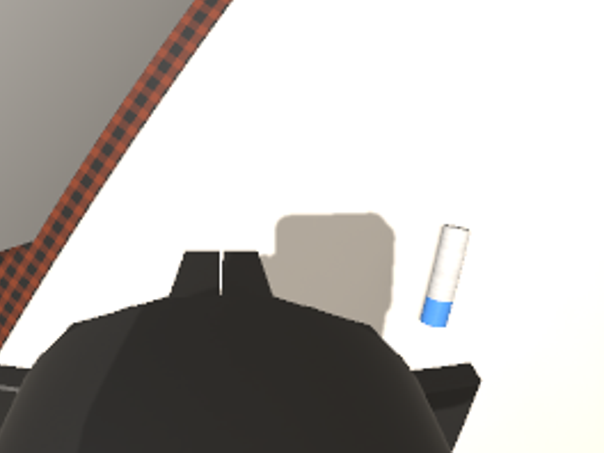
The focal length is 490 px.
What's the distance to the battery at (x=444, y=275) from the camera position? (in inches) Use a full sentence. The range from the camera to the battery at (x=444, y=275) is 9.3 inches.
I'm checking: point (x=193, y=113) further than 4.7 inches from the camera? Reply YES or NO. YES
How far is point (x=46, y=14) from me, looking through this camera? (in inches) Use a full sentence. Along the camera's viewing axis, point (x=46, y=14) is 23.2 inches out.
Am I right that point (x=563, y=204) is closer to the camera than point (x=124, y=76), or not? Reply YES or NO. YES
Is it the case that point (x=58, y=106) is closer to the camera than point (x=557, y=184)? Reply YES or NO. NO
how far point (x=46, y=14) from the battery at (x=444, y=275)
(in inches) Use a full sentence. The estimated distance from the battery at (x=444, y=275) to point (x=46, y=14) is 25.5 inches.
